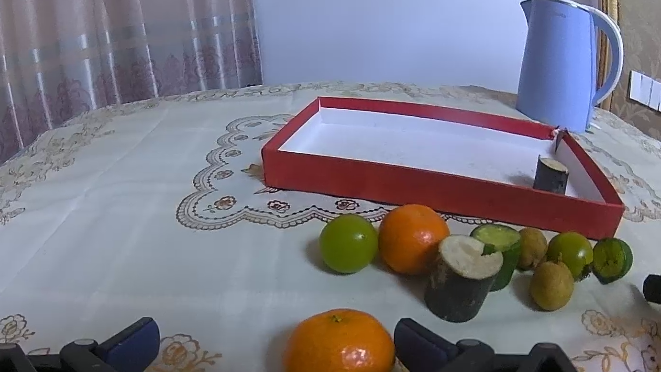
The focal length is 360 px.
With one ping from a sonar on the camera, would it pick up the echo off the green fruit at pixel (349, 238) after the one off the orange at pixel (338, 355)?
yes
Starting a slow upward pan at the bottom of the picture, which would a viewer see before the other: the green fruit at pixel (349, 238) or the orange at pixel (338, 355)?
the orange
